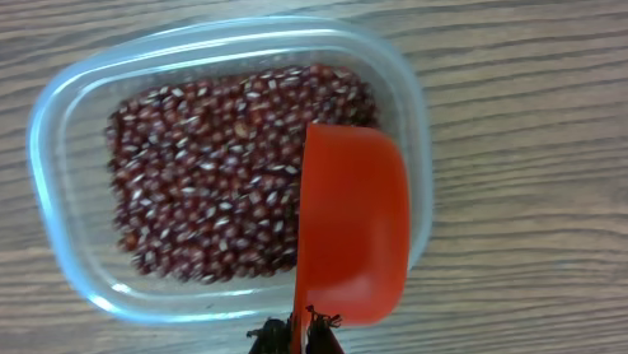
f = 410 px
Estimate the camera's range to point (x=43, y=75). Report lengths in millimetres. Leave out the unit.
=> 224
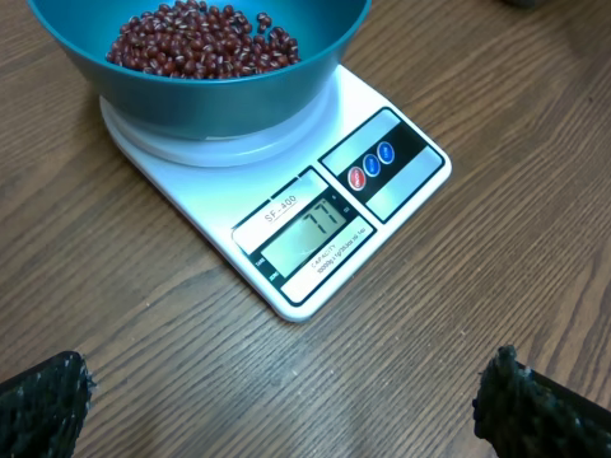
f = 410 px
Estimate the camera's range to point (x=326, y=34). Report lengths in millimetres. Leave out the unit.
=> 250
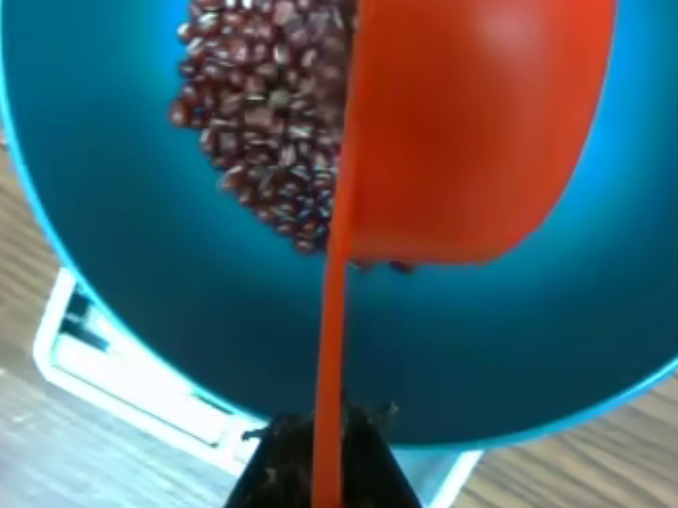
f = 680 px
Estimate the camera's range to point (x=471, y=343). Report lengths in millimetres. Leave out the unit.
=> 168
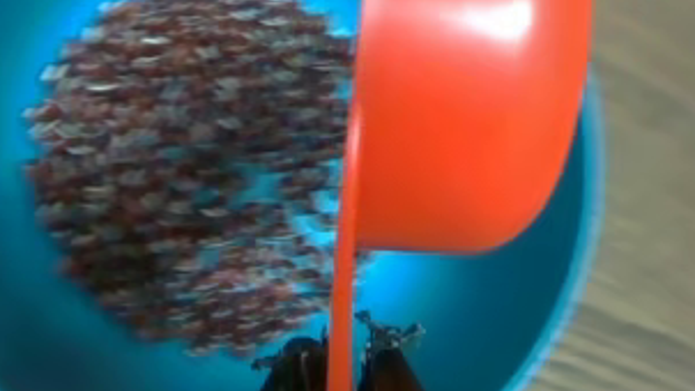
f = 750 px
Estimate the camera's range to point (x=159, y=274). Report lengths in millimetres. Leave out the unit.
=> 215
